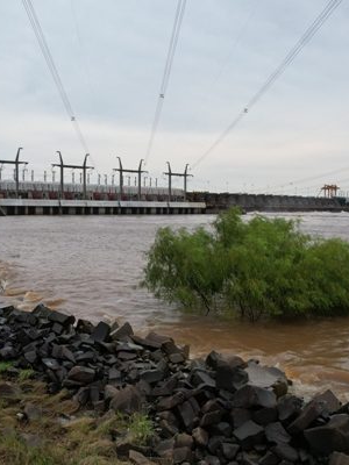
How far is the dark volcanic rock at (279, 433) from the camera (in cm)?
575.4
